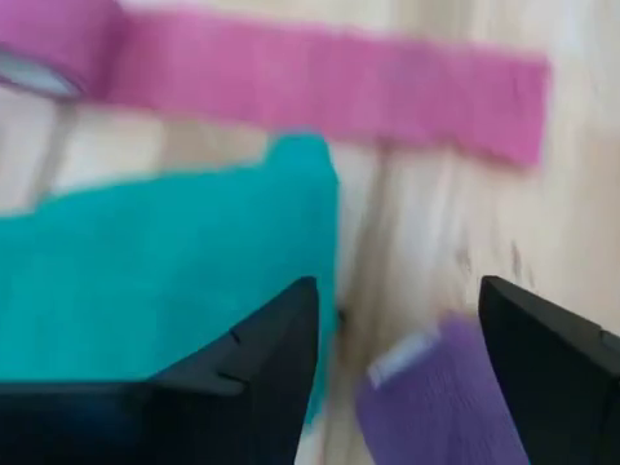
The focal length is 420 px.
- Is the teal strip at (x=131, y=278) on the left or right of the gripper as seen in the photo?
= left
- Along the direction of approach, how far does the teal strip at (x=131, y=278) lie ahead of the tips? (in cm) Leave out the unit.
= 5.7
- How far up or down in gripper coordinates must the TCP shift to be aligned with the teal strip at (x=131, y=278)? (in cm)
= down 2.2
